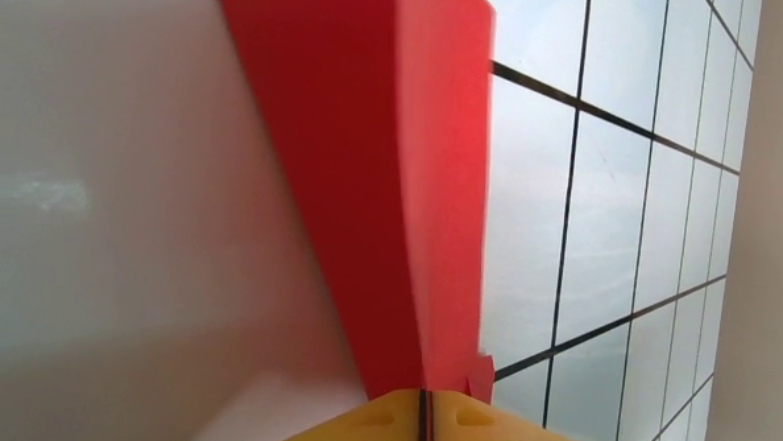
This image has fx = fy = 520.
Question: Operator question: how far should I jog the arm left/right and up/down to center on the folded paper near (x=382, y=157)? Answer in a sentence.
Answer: Move 0.4 inches left and 1.4 inches up to align with the folded paper near (x=382, y=157).

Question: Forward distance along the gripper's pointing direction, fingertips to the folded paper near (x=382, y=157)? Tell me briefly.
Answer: 1.5 inches or so.

